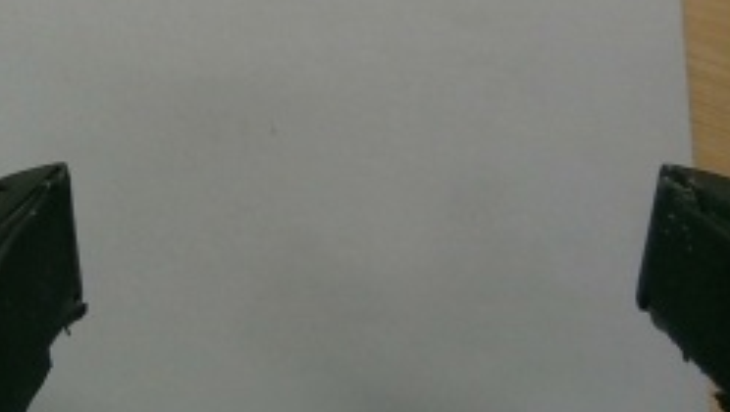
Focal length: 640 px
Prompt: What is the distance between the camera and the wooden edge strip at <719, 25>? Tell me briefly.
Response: The camera is separated from the wooden edge strip at <719, 25> by 0.261 m.

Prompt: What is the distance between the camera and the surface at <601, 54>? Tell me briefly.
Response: The camera is separated from the surface at <601, 54> by 0.213 m.

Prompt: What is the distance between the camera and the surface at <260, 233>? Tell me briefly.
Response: The camera is separated from the surface at <260, 233> by 0.161 m.

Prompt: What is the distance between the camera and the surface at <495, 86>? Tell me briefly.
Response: The camera is separated from the surface at <495, 86> by 0.199 m.

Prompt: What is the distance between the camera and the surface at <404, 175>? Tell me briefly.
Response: The camera is separated from the surface at <404, 175> by 0.177 m.

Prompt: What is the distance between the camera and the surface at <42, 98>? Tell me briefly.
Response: The camera is separated from the surface at <42, 98> by 0.170 m.

